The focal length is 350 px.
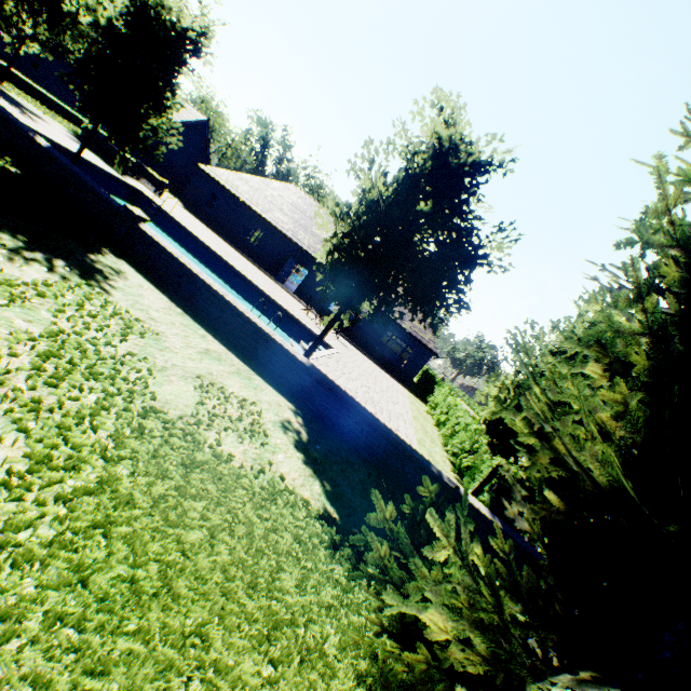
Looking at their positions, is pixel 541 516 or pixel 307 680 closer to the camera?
pixel 307 680

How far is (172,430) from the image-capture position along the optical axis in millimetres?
4137

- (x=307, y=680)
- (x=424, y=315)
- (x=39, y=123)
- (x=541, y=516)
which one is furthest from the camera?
(x=39, y=123)

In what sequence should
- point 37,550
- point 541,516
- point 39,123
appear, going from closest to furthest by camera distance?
point 37,550, point 541,516, point 39,123

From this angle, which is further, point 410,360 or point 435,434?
point 410,360

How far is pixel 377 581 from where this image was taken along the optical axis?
132 inches

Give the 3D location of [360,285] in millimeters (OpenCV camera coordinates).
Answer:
(359, -1476, 8508)

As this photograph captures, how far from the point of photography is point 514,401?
10.9 feet

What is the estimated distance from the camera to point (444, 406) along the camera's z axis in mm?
19688

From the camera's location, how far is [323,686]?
9.12ft

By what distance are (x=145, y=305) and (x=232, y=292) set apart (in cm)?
1260

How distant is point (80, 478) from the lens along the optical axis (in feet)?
9.39

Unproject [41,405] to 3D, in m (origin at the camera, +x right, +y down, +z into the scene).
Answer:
(-2.88, 0.57, 3.27)

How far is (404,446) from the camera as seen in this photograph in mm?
7723

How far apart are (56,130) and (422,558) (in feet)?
81.7

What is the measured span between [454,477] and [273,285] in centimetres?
1740

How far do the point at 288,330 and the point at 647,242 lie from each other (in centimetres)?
1686

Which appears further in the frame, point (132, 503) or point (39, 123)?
point (39, 123)

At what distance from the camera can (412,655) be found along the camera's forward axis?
2373 millimetres

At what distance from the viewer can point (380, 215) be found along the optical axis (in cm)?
799

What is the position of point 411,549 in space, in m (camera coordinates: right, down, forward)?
(0.69, 2.12, 3.59)

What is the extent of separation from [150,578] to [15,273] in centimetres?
467

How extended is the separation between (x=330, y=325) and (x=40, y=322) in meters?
5.86
